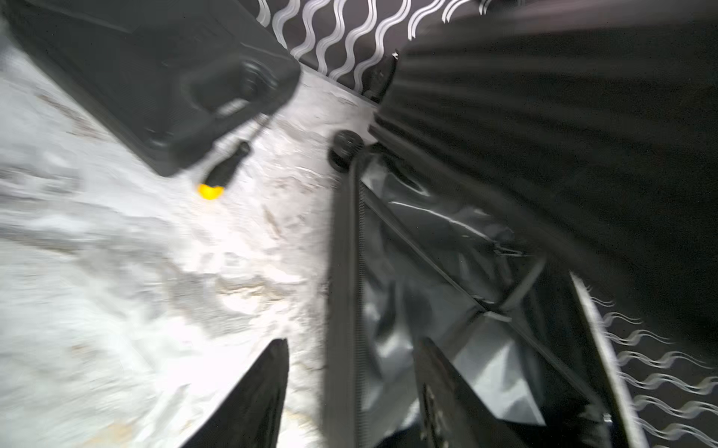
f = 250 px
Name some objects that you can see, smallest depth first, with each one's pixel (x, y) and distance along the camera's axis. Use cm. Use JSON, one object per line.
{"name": "black plastic tool case", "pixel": [169, 79], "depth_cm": 25.9}
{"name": "black yellow screwdriver", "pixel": [214, 184], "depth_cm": 28.5}
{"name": "small black round object", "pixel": [345, 144], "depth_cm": 39.3}

